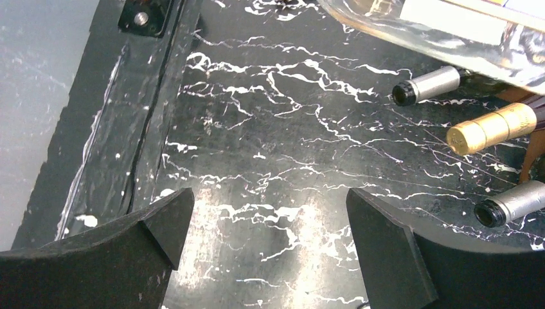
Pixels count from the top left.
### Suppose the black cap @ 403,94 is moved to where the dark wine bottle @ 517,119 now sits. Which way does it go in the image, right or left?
right

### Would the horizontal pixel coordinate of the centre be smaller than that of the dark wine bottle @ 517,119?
yes

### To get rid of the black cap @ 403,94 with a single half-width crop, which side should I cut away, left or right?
right

